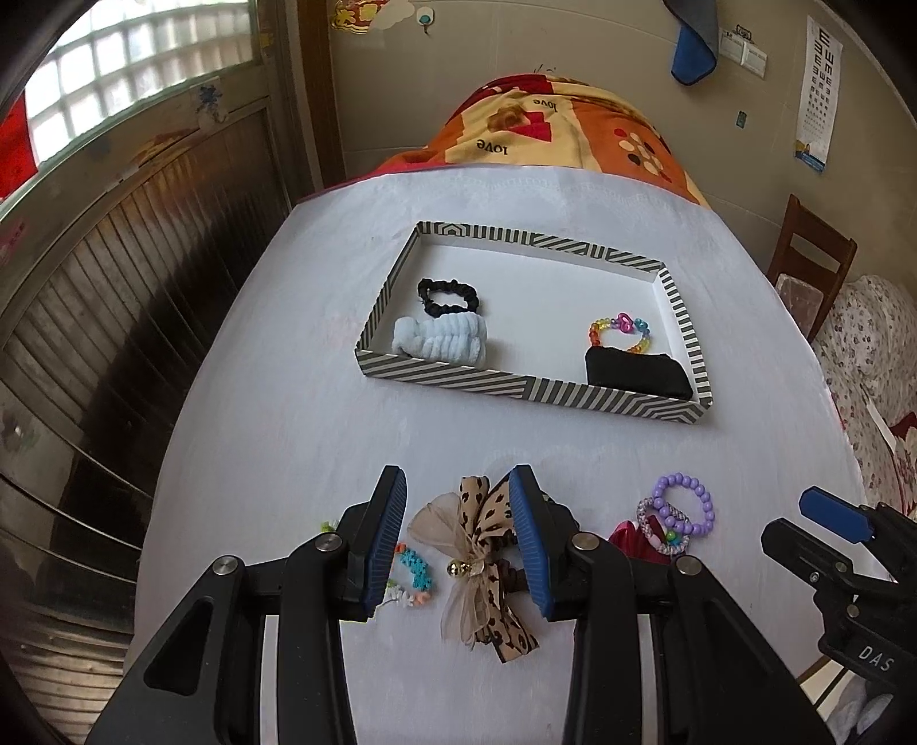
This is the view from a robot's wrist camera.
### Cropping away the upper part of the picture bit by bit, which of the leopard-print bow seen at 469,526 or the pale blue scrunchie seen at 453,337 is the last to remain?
the leopard-print bow

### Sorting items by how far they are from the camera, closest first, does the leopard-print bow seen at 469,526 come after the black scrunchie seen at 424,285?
no

